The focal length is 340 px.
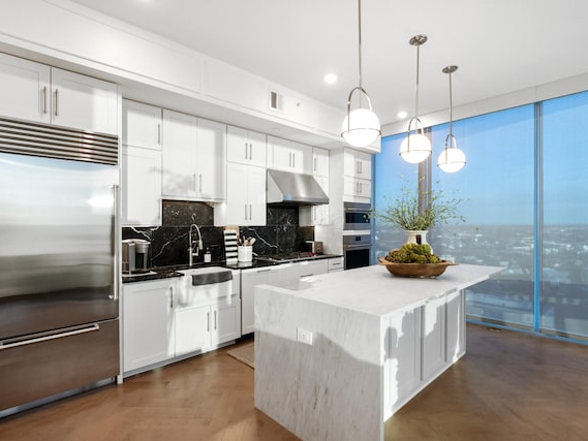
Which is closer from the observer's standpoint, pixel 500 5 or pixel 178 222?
pixel 500 5

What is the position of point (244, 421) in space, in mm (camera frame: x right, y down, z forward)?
(-336, 1368, 2305)

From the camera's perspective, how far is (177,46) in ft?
9.95

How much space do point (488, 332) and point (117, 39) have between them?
4977 mm

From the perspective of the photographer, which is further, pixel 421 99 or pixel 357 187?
pixel 357 187

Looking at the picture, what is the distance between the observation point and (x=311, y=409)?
204 cm

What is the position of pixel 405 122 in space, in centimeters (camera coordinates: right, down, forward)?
(175, -154, 533)

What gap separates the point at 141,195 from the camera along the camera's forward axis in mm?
3256

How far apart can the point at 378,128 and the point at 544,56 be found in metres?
2.42

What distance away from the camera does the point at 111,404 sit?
254 cm

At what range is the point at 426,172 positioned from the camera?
16.6ft

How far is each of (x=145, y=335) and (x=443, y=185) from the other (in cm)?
420

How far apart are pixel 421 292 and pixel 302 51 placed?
2411mm

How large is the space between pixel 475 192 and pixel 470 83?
1.42 meters

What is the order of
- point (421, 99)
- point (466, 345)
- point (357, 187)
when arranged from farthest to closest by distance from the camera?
point (357, 187)
point (421, 99)
point (466, 345)

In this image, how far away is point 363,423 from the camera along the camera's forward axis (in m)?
1.77

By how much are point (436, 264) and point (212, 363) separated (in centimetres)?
224

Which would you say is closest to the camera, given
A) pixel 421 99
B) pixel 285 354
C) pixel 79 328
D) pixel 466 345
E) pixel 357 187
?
pixel 285 354

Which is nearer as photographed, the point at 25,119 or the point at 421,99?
the point at 25,119

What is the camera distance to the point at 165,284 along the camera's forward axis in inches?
122

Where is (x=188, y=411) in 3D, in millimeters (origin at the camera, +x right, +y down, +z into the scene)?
(-759, 1378, 2448)

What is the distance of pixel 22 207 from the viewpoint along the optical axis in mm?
2322

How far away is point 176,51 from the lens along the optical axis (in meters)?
3.03
